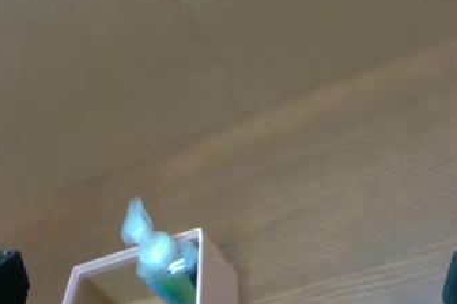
- How far are the fingers' ends from the soap pump bottle at (167,254)?
[a] 42.3 centimeters [b] 10.8 centimeters [c] 5.4 centimeters [d] 21.4 centimeters
- [a]
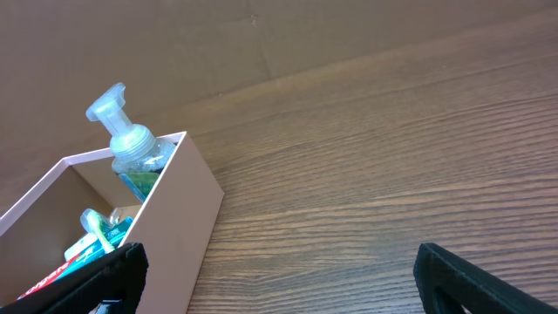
- How far are the fingers' ends from the soap pump bottle at (142,152)?
[a] 23.8 centimeters [b] 50.9 centimeters
- [a]
